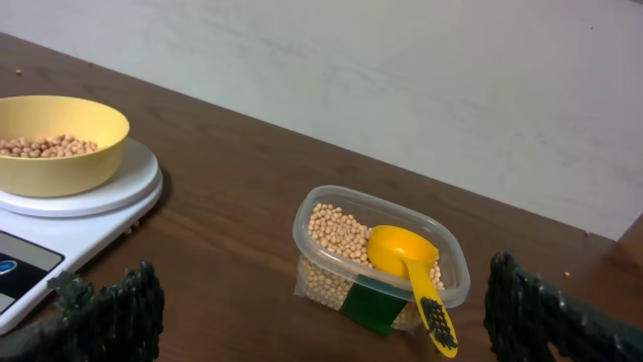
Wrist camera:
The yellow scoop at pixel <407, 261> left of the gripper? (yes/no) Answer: No
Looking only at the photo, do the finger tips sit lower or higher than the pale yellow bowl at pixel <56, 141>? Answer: The finger tips are lower in the photo.
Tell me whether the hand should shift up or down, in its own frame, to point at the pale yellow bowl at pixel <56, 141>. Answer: Move down.
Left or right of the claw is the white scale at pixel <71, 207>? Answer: Left, I think.
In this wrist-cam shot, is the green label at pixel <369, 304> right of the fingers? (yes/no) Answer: Yes
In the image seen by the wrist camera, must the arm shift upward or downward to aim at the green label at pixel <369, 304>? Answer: Down in the wrist-cam view.
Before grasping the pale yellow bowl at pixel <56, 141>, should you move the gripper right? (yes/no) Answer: No
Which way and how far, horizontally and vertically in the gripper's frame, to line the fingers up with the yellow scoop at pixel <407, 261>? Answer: It's 0.074 m to the right and 0.107 m down in the gripper's frame.
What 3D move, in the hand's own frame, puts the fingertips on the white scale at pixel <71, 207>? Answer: Using the gripper's own axes, the move from the fingertips to the white scale at pixel <71, 207> is 0.205 m to the left, 0.062 m down and 0.160 m forward.
